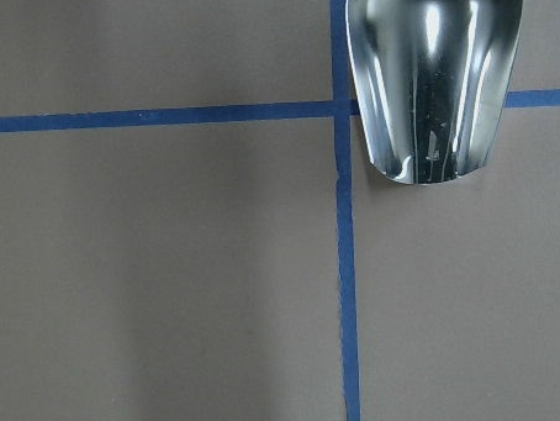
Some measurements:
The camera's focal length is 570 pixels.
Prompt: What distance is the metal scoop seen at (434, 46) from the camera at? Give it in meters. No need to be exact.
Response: Roughly 0.32 meters

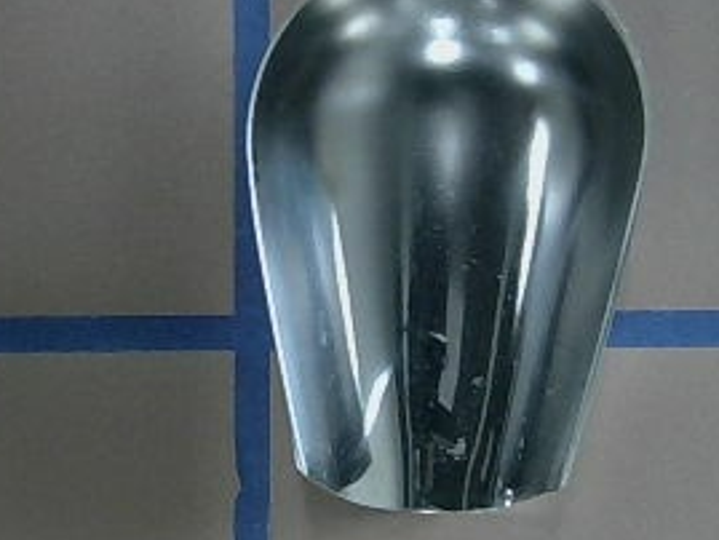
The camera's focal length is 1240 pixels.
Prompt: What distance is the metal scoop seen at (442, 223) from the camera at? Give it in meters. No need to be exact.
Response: Roughly 0.31 meters

